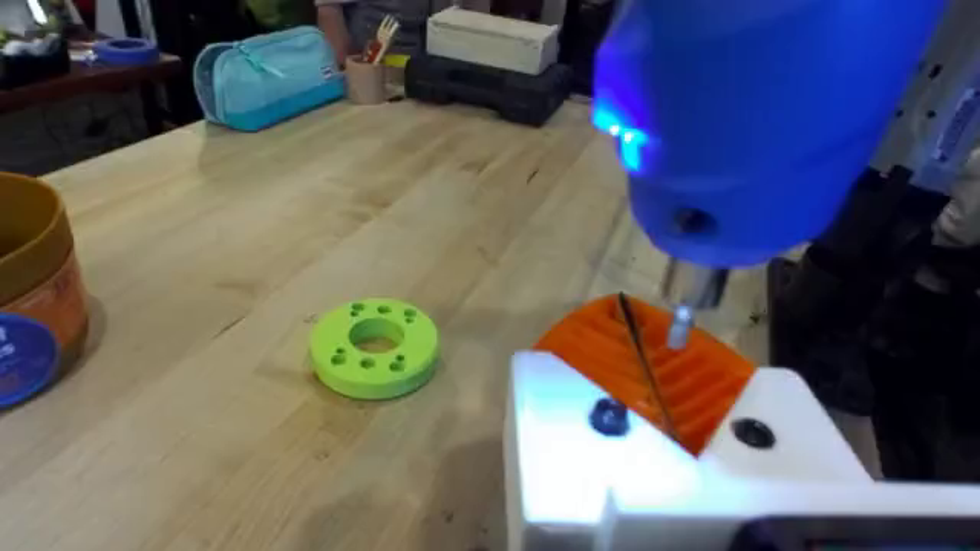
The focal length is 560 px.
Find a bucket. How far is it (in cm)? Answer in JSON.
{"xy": [42, 291], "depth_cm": 31.6}
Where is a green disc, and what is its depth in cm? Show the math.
Location: (372, 374)
Opposite edges: (311, 348), (437, 348)
Apparent span = 437 - 311 = 126 px
Actual span ~ 8.3 cm
Depth = focal length * actual span / apparent span = 560 * 8.3 / 126 = 36.9 cm
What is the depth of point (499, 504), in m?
0.31
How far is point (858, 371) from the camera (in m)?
0.41
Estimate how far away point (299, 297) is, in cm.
44.2
